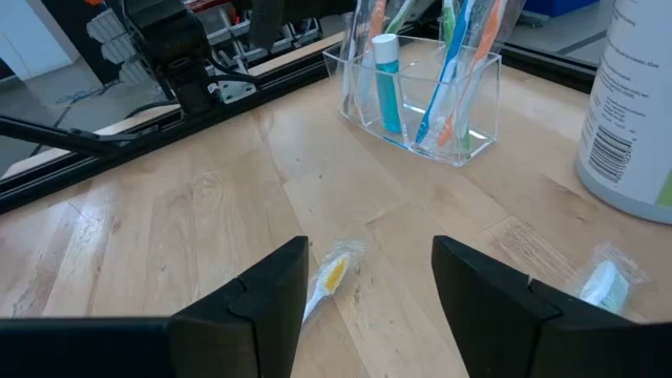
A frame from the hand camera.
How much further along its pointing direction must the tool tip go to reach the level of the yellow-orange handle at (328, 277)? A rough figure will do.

93 millimeters

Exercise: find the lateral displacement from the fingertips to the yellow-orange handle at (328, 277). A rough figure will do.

left by 17 millimeters

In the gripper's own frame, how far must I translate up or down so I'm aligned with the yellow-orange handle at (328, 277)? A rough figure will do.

down by 77 millimeters

